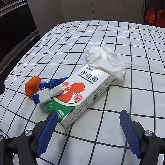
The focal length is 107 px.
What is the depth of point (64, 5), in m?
0.911
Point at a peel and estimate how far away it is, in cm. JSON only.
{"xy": [32, 85], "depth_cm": 18.4}
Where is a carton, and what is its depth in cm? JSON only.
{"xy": [84, 93], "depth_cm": 14.3}
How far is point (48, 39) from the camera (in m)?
0.358
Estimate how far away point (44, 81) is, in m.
0.212
